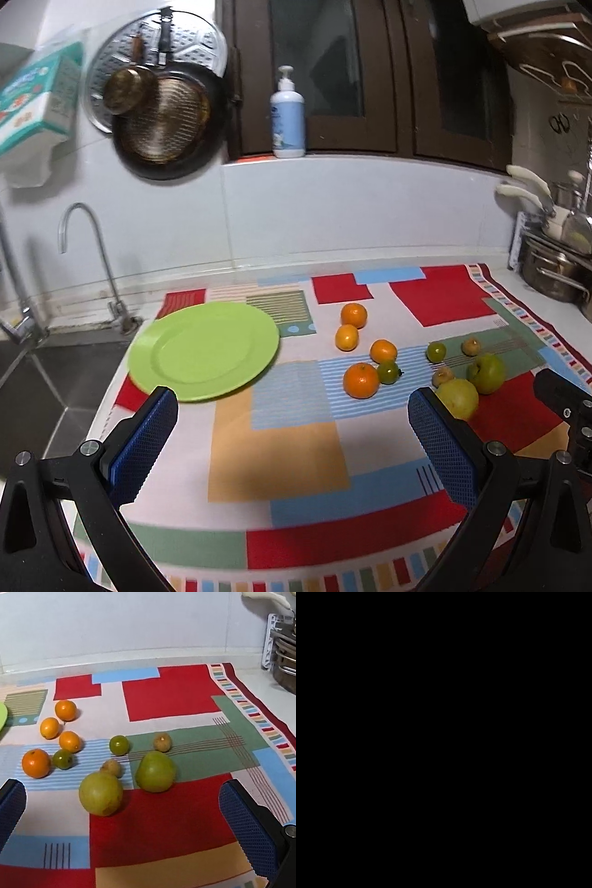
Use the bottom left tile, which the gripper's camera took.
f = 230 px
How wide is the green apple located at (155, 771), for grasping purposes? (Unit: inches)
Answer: I'd say 1.8 inches.
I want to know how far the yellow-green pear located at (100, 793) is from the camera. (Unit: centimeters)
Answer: Depth: 22.8 centimeters.
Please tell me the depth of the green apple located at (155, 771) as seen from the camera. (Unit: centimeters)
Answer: Somewhere near 25.1 centimeters.
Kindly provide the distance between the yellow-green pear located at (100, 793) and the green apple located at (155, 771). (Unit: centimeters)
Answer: approx 6.5 centimeters
